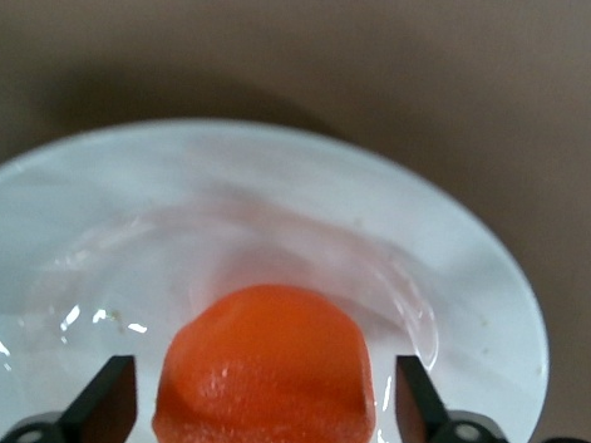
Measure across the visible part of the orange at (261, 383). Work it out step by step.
Physical span ≈ 6.3 cm
Endpoints: (159, 383), (372, 383)
Span in pixels = 372 - 159 = 213 px
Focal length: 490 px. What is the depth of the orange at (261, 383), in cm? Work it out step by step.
Depth = focal length × physical span / span in pixels = 490 × 6.3 / 213 = 14.5 cm
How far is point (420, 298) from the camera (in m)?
0.17
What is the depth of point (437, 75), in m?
0.15
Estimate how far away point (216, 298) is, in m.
0.17
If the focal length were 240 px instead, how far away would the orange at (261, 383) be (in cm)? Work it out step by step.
Depth = focal length × physical span / span in pixels = 240 × 6.3 / 213 = 7.1 cm
